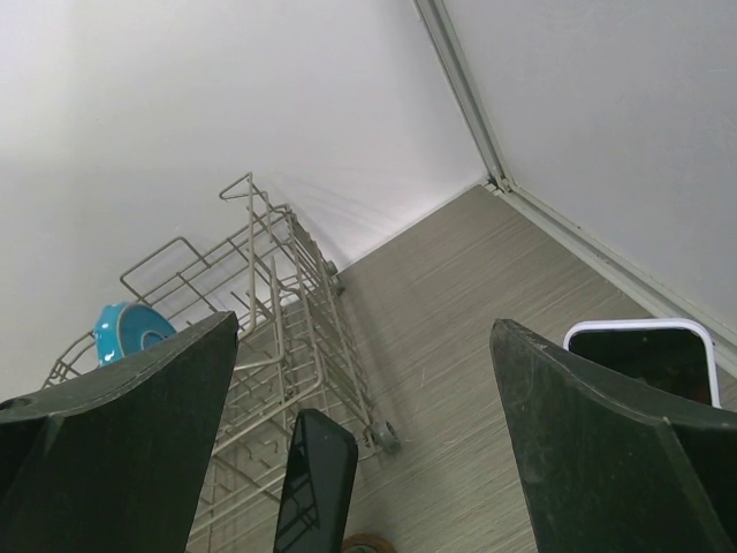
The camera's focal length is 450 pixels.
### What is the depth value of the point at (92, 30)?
approx. 588 millimeters

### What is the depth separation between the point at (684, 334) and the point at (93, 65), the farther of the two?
approx. 363 millimeters

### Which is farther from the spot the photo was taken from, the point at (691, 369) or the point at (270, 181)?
the point at (270, 181)

